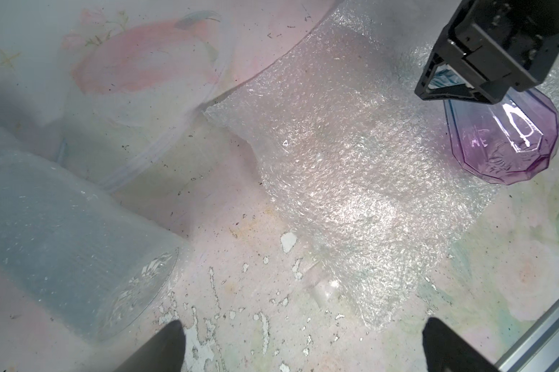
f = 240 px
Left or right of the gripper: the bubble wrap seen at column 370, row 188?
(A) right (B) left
(A)
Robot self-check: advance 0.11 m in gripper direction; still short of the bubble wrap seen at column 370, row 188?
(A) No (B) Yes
(B)
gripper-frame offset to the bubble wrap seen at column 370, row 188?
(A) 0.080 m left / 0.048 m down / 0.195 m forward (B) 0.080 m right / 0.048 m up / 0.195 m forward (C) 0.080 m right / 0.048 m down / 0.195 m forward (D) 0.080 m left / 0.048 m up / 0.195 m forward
(C)
